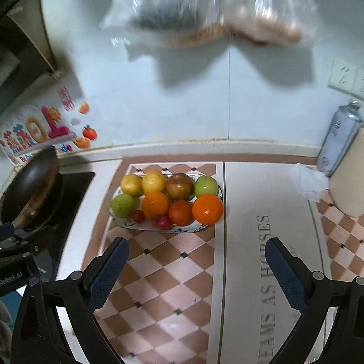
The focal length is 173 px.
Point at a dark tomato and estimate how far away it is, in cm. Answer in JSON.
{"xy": [179, 186], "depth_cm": 36.7}
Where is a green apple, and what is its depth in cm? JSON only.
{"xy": [206, 186], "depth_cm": 36.1}
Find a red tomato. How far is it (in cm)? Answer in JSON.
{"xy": [181, 213], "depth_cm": 33.1}
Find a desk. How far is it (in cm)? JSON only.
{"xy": [107, 168], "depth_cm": 52.0}
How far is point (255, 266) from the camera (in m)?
0.30
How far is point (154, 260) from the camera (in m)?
0.33
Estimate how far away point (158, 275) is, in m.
0.31
